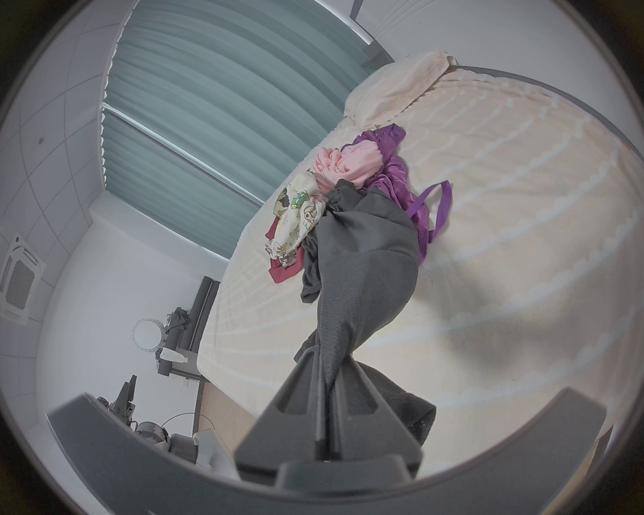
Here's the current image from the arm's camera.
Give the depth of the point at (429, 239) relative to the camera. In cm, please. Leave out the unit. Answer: 21.6
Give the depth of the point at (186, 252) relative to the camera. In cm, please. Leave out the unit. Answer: 244.7
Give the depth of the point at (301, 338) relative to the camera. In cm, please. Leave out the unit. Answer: 33.3
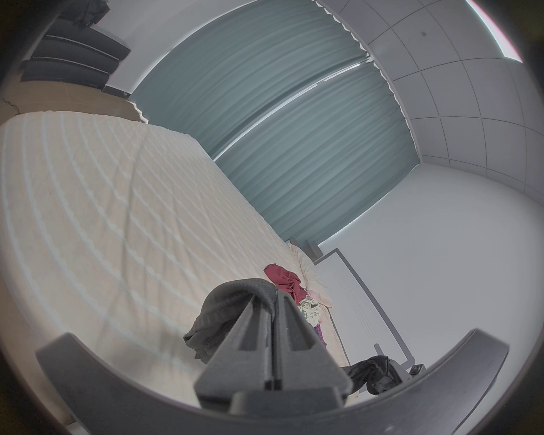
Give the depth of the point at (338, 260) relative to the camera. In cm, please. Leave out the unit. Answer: 162.9
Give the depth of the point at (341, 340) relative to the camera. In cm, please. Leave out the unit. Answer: 92.6
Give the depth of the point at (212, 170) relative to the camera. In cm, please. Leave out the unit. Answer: 108.5
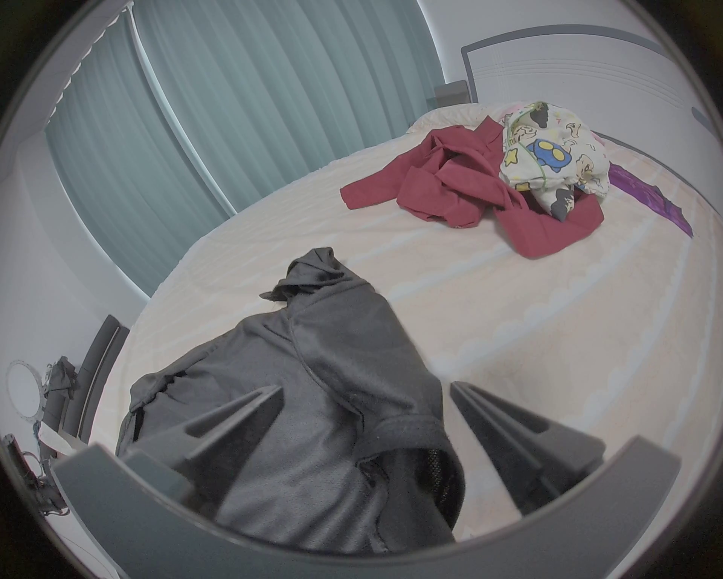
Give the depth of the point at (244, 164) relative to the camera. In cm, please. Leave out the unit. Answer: 108.1
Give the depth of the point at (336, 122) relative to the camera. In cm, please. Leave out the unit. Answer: 103.5
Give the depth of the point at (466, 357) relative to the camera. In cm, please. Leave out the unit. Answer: 11.9
